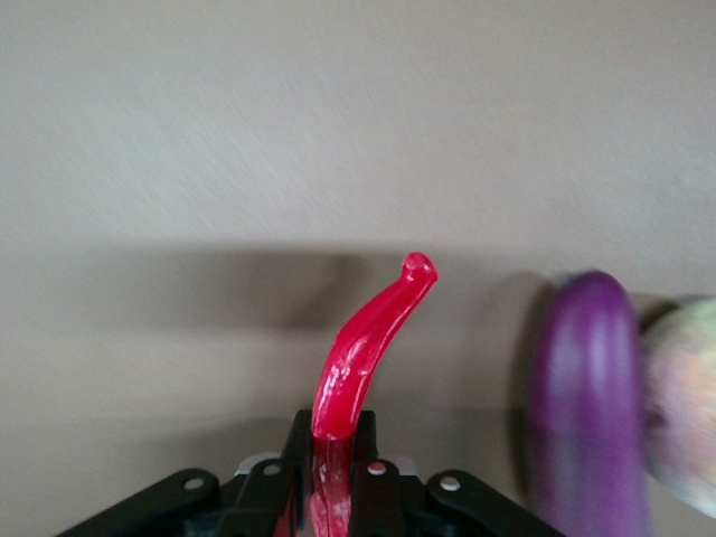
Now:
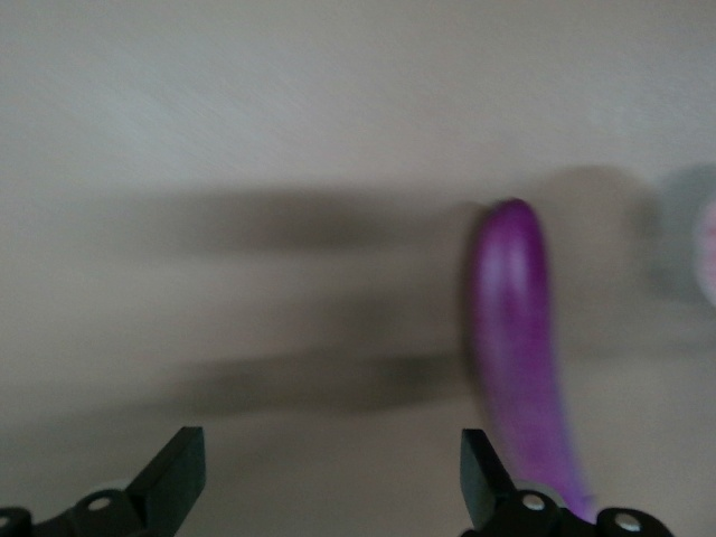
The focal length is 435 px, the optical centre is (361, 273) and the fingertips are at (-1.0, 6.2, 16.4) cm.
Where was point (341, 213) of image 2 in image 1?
[377, 275]
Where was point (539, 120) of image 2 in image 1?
[626, 179]
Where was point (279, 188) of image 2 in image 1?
[301, 241]
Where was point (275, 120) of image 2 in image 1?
[303, 156]
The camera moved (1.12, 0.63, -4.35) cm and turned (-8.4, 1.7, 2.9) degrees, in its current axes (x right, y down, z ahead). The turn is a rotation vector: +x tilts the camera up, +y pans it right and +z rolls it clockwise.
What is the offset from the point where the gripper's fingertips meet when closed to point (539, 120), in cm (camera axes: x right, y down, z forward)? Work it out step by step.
Same point in image 1: (626, 179)
Lens distortion: small
With the camera's turn undone = (626, 179) rotated by (8.4, -1.7, -2.9) degrees = (613, 98)
Shift in x = 613 - 539 = 74 px
Pixels from centre = 613 - 361 = 252 px
Depth = (focal length * move right - pixels from centre * move ahead) / shift = (435 * 1.12 - 252 * (-4.35)) / 74 = (487.2 - (-1096.2)) / 74 = 1583.4 / 74 = 21.4 cm
Right of the camera = (x - centre x) * depth / focal length = (539 - 361) * 21.4 / 435 = 8.8 cm
Down from the camera = (y - centre y) * depth / focal length = (120 - 273) * 21.4 / 435 = -7.5 cm
From the fingertips = (right, down, depth) - fingertips = (8.8, -7.5, 21.4) - (-1.0, 6.2, 16.4) = (9.8, -13.7, 5.0) cm
Between the fingers? no
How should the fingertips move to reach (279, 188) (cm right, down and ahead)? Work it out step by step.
Same point in image 1: (301, 241)
Lens distortion: small
With the camera's turn undone = (301, 241) rotated by (8.4, -1.7, -2.9) degrees = (283, 179)
Shift in y = 179 - 188 = -9 px, too small to triangulate
Depth by eye ~ 19.5 cm
Right of the camera = (x - centre x) * depth / focal length = (279 - 361) * 19.5 / 435 = -3.7 cm
Down from the camera = (y - centre y) * depth / focal length = (188 - 273) * 19.5 / 435 = -3.8 cm
From the fingertips = (right, down, depth) - fingertips = (-3.7, -3.8, 19.5) - (-1.0, 6.2, 16.4) = (-2.7, -10.0, 3.1) cm
Between the fingers? no
